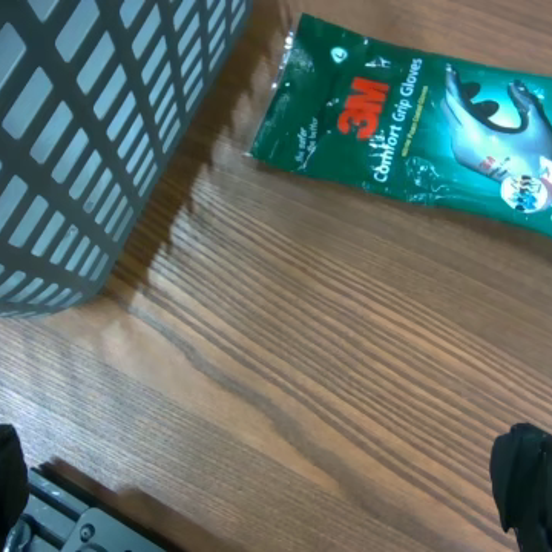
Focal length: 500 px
Prompt: From the jaws, how far left or right is the green packet @ x=532, y=151? Measure in centimeters.
Response: 19.7 right

Prompt: If we only count the gripper's forward direction, how far is the green packet @ x=532, y=151 from the fingertips? Measure in centimeters.
Response: 30.0

